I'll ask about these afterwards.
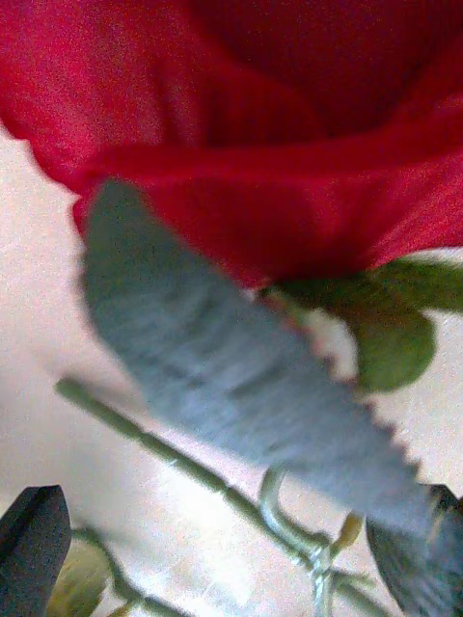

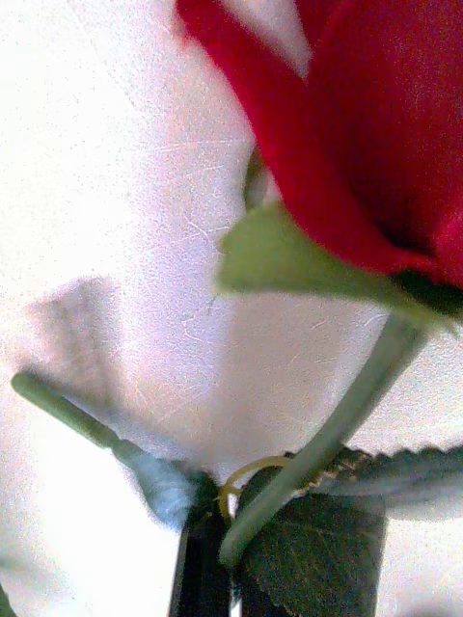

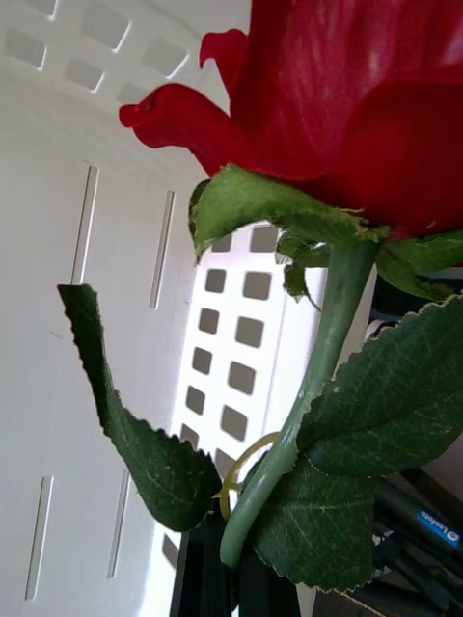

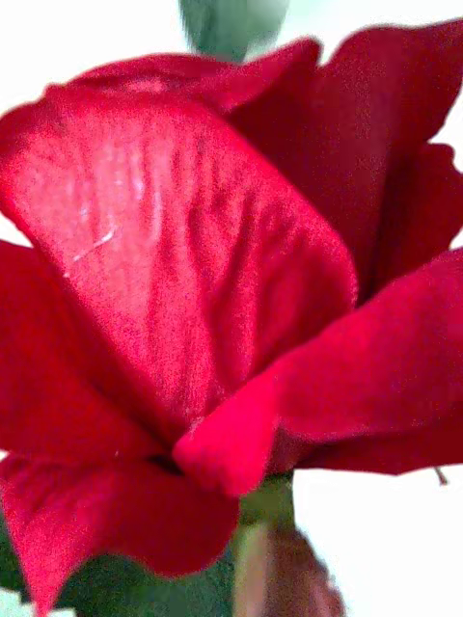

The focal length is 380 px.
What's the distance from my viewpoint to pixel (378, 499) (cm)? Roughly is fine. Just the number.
19

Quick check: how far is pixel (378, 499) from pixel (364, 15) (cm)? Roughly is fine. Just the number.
23

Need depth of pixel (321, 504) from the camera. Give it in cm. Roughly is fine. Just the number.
19

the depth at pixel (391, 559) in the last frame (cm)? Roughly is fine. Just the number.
19

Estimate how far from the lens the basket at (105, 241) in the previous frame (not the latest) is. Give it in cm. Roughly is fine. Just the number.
22

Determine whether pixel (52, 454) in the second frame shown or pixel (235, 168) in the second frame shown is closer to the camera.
pixel (235, 168) in the second frame shown

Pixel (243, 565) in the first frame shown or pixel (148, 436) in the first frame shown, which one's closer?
pixel (148, 436) in the first frame shown

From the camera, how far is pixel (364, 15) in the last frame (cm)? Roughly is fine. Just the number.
17

